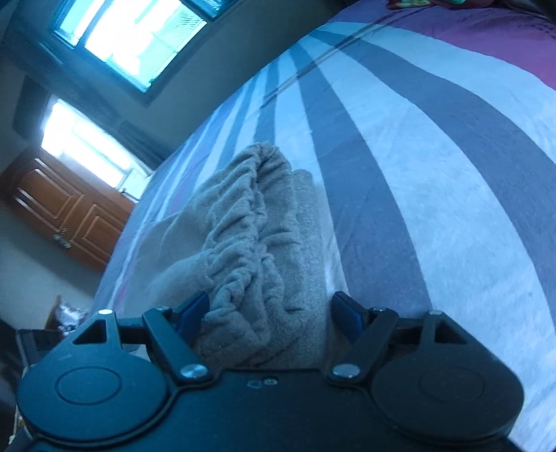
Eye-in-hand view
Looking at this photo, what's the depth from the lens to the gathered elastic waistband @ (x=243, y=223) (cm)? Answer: 14.9 cm
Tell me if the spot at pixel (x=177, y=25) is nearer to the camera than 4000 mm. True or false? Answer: True
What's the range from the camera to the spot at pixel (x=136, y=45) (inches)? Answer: 58.4 in
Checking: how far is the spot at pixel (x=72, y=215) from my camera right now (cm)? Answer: 188.8 cm
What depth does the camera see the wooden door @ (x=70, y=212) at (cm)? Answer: 187.7 cm
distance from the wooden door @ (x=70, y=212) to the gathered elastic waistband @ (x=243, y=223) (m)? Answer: 2.523 m
